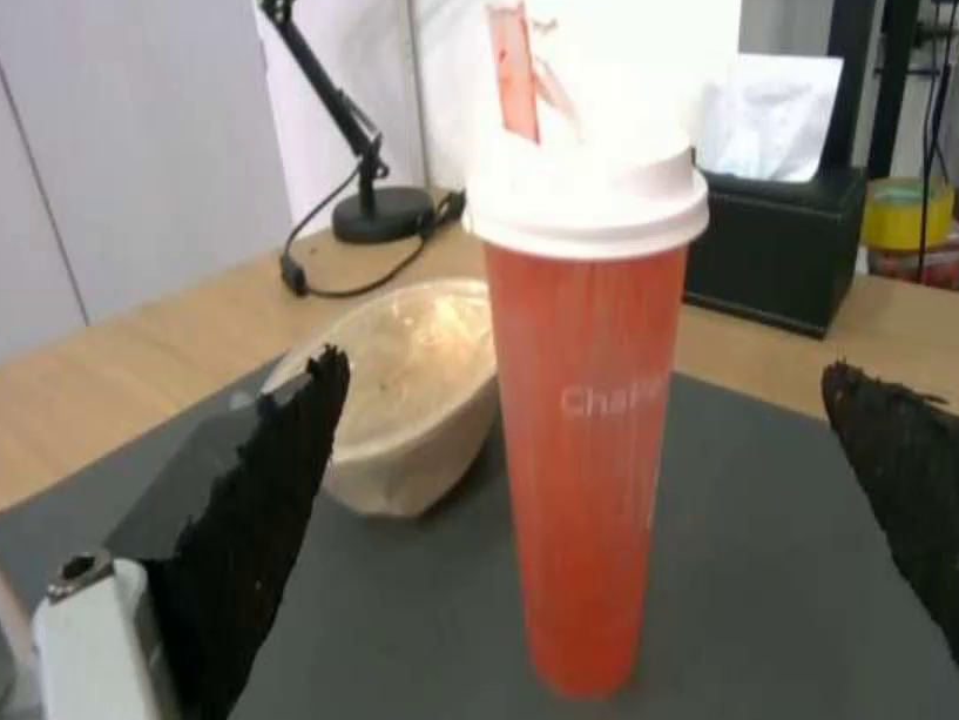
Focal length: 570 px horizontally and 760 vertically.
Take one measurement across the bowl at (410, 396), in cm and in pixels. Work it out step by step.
Physical size ~ 13.2 cm
Edge pixels: (356, 308), (461, 477)
Size in pixels = sqrt((461 - 356)**2 + (477 - 308)**2) = 199 px
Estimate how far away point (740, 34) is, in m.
0.645
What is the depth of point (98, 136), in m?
0.936
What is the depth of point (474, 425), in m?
0.340
